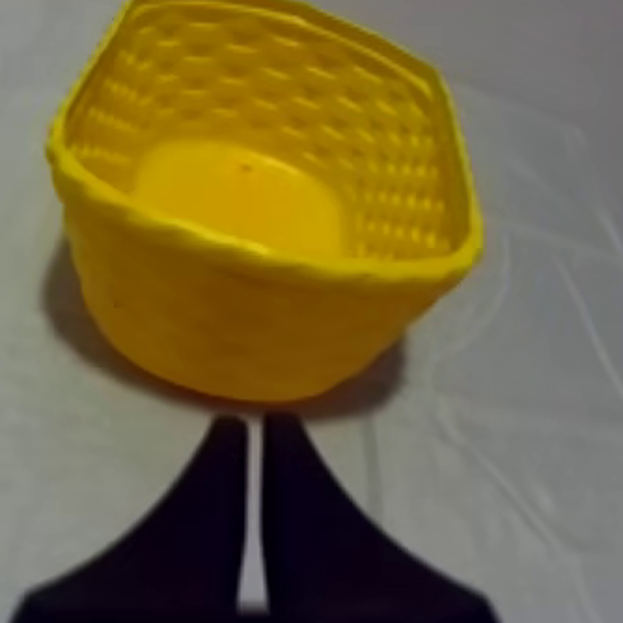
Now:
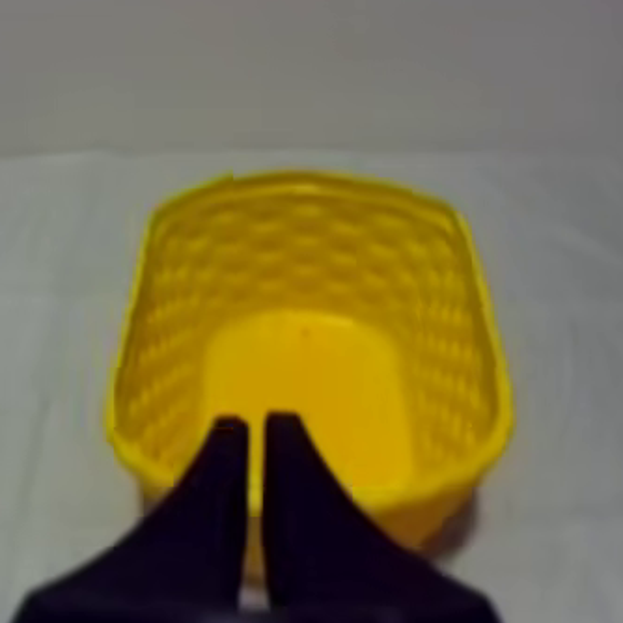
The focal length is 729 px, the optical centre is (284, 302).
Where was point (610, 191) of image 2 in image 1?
[564, 144]
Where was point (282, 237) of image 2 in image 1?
[252, 64]
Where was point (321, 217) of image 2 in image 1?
[297, 52]
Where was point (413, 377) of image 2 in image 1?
[354, 231]
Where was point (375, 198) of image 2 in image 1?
[357, 45]
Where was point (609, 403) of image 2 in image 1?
[542, 316]
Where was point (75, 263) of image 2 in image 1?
[25, 60]
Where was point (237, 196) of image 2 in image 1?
[222, 5]
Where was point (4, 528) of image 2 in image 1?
out of view
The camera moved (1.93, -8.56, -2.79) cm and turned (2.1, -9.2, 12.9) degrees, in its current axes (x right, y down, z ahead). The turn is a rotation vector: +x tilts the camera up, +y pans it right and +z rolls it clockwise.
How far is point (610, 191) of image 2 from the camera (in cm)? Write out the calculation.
Match in image 1: (564, 144)
Lens distortion: too large to triangulate
Estimated depth ≈ 60.5 cm
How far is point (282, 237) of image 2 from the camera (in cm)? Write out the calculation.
Match in image 1: (252, 64)
Lens distortion: too large to triangulate
Estimated depth ≈ 44.6 cm
